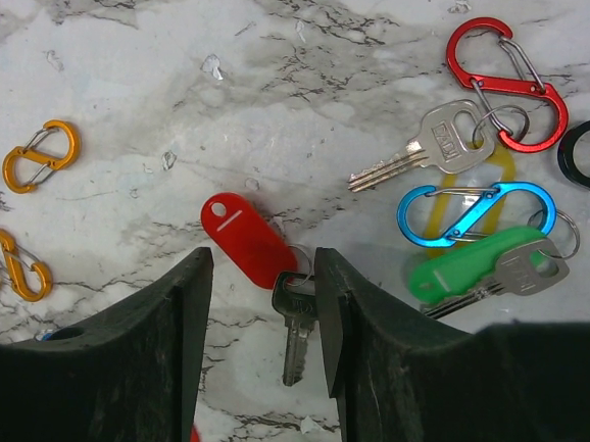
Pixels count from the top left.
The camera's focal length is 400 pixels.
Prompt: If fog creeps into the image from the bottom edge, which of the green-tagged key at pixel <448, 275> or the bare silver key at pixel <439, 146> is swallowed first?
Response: the green-tagged key

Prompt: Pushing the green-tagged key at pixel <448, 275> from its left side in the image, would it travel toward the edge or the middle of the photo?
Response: the edge

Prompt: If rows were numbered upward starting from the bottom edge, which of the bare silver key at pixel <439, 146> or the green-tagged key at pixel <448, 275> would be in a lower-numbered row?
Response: the green-tagged key

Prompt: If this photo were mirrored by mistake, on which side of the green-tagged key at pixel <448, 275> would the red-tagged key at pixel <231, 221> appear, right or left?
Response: right

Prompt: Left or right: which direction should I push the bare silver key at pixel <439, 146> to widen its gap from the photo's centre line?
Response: right

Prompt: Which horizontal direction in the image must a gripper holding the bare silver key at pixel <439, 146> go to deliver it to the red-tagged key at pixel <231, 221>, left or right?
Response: left

